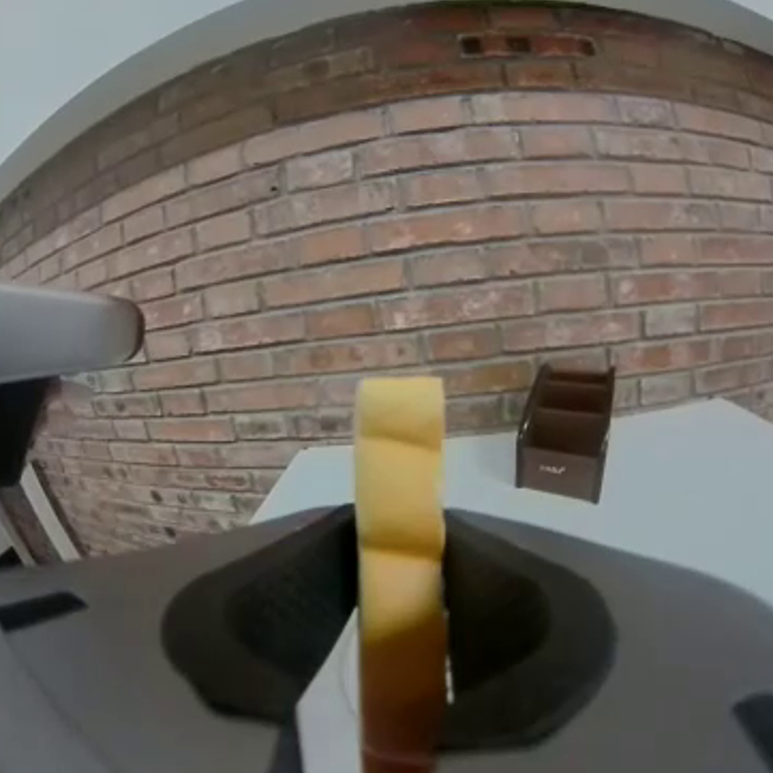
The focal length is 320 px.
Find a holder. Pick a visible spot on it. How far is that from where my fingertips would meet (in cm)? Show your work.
Where the fingertips would meet: pixel (385, 505), depth ≈ 10.7 cm
Holder: pixel (566, 431), depth ≈ 35.1 cm
Ahead = object depth - fingertip depth = 35.1 - 10.7 = 24.4 cm
Right of the fingertips ≈ 19.5 cm
Down from the fingertips ≈ 3.8 cm
Distance = √(ahead² + right² + down²) = √(24.4² + 19.5² + 3.8²) = 31.5 cm
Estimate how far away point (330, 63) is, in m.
0.40
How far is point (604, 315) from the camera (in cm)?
45.9
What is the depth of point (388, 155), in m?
0.43
